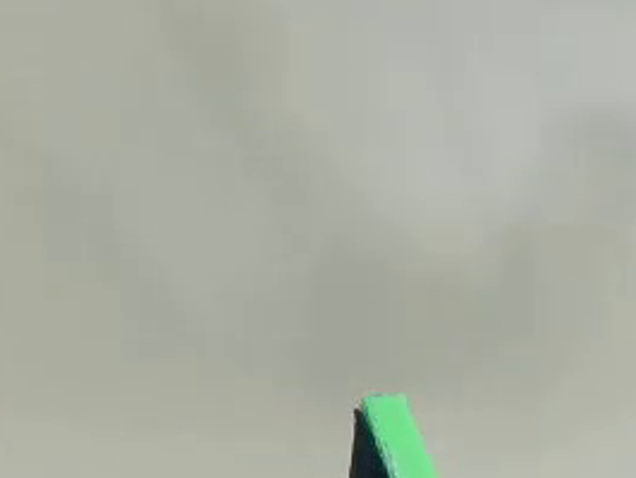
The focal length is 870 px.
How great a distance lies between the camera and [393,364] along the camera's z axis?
352 mm

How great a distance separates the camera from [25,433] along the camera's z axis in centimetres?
29.9

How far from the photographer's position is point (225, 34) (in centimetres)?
44.9

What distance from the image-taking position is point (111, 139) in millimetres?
390

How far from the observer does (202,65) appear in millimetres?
431

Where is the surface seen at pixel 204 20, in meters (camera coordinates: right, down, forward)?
(-0.059, -0.117, 0.453)

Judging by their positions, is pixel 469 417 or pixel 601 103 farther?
pixel 601 103

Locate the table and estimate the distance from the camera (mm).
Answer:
[159,92], 414 mm

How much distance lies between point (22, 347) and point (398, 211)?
17.9 cm

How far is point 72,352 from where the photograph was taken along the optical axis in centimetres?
32.4

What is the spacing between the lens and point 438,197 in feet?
1.348

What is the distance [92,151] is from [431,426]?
0.193 metres

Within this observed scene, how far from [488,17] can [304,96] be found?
14.6 centimetres

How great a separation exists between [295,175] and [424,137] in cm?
7.5

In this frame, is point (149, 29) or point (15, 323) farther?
point (149, 29)

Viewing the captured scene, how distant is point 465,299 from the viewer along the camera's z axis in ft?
1.243

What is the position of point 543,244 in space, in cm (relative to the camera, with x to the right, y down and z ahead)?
(10.9, 0.3, 40.9)

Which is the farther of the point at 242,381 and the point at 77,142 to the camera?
the point at 77,142
